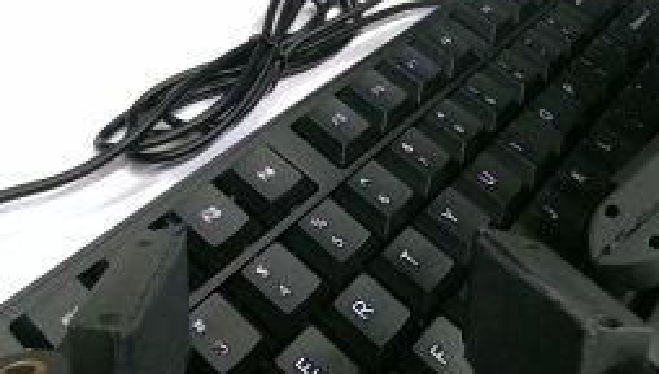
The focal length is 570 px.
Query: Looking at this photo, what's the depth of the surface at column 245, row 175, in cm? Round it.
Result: About 14 centimeters.
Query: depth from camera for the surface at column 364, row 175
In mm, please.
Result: About 147 millimeters.
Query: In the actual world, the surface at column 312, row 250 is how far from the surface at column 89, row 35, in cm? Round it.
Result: About 12 centimeters.
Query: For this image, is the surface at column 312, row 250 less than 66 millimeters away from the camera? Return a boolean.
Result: False
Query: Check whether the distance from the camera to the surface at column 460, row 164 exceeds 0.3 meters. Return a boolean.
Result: False
